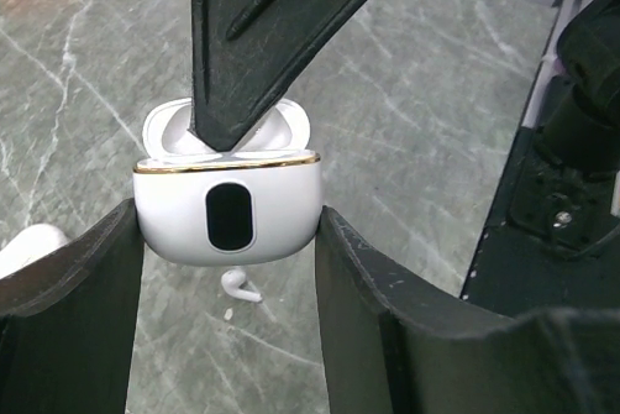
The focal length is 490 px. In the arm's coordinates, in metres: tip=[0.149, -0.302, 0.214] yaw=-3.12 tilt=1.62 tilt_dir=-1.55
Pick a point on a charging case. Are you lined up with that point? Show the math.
Charging case: at (243, 205)
Where the gripper would land if it went straight down: (241, 404)
Gap right in the image ~ 0.003 m
Gap up in the image ~ -0.010 m (measured parallel to the ground, though from here the point appears above the landing spot)
Image right, in the arm's axes = (cos(yaw), sin(yaw)) = (cos(-3.12), sin(-3.12)) = (-1.000, -0.022)
Image up, in the arm's axes = (-sin(yaw), cos(yaw)) = (0.022, -1.000)
Move = gap right * image right + gap up * image up = 0.003 * (-1.000, -0.022) + (-0.010) * (0.022, -1.000) = (-0.003, 0.010) m
Target = tip + move = (0.149, -0.302) + (-0.003, 0.010) = (0.146, -0.292) m
Distance to move = sqrt((-0.003)**2 + 0.010**2) = 0.010 m
Lined up (within 0.02 m)? 0.010 < 0.02, so yes
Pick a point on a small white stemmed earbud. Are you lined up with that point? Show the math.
Small white stemmed earbud: at (235, 278)
Where the gripper would land if it went straight down: (241, 404)
Gap right in the image ~ -0.007 m
Gap up in the image ~ 0.079 m
Image right, in the arm's axes = (cos(yaw), sin(yaw)) = (cos(-3.12), sin(-3.12)) = (-1.000, -0.022)
Image up, in the arm's axes = (-sin(yaw), cos(yaw)) = (0.022, -1.000)
Move = gap right * image right + gap up * image up = -0.007 * (-1.000, -0.022) + 0.079 * (0.022, -1.000) = (0.009, -0.079) m
Target = tip + move = (0.149, -0.302) + (0.009, -0.079) = (0.158, -0.381) m
Distance to move = sqrt(0.009**2 + (-0.079)**2) = 0.080 m
Lined up (within 0.02 m)? 0.080 >= 0.02, so no
